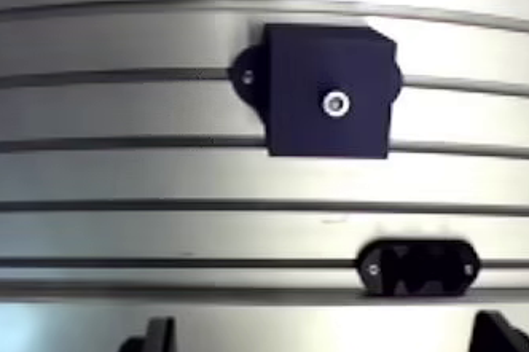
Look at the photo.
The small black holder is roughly 45 millimetres across.
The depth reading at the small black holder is 464 millimetres.
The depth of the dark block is 334 millimetres.
